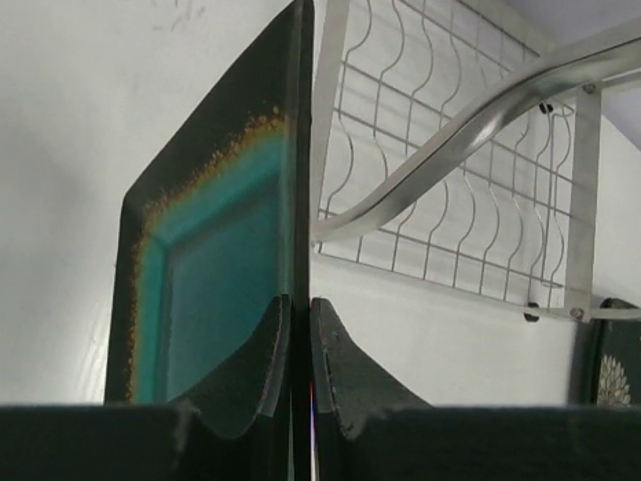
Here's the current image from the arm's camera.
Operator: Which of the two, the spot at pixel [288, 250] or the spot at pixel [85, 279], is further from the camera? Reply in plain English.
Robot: Seen from the camera, of the spot at pixel [288, 250] and the spot at pixel [85, 279] the further one is the spot at pixel [85, 279].
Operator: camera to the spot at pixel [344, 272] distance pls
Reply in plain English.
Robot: In camera coordinates, the spot at pixel [344, 272] has a depth of 47.8 centimeters.
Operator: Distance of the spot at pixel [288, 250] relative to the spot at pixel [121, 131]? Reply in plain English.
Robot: The estimated distance from the spot at pixel [288, 250] to the spot at pixel [121, 131] is 27.6 centimeters.
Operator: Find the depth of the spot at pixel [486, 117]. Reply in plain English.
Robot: The spot at pixel [486, 117] sits 24.2 centimeters from the camera.
